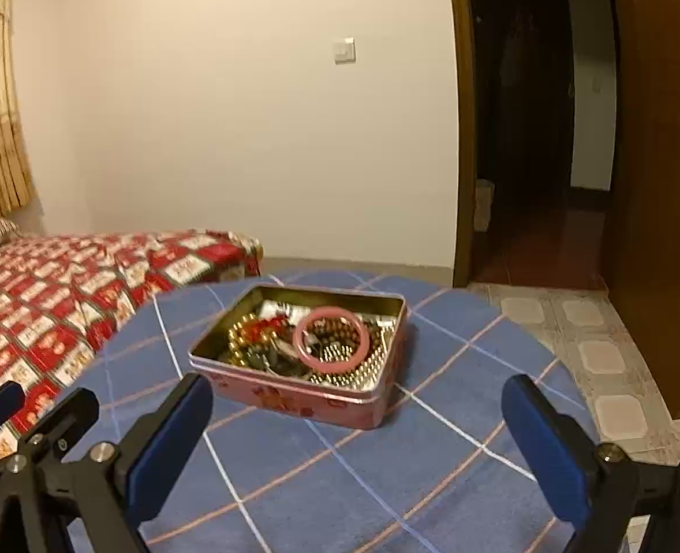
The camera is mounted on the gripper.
Camera-to-point at 534,173 range? Measure in feet.
Answer:
8.4 ft
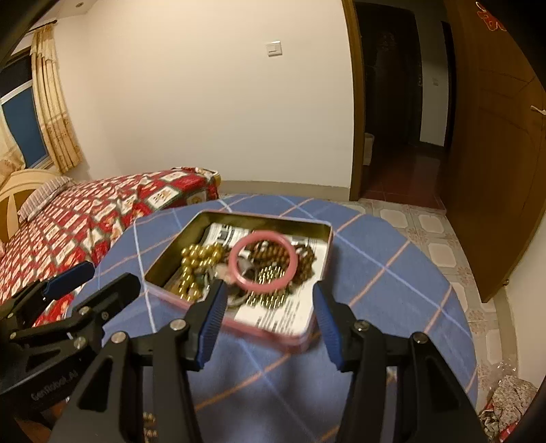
Camera-to-point at 421,152 range? Measure in feet.
Answer:
6.8 ft
